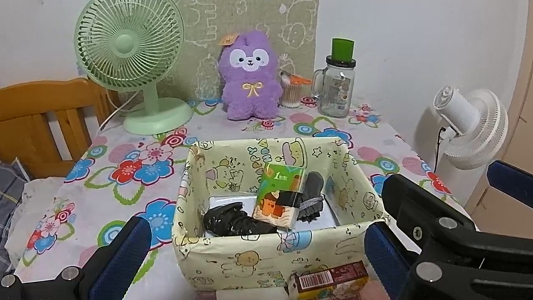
Find the true width of the purple plush toy. Give it in mm.
125
Depth to the green cap, please. Give it in mm.
527
How far does the green cap seen at column 343, row 48 sit from the purple plush toy seen at column 248, row 63 (mm)?
219
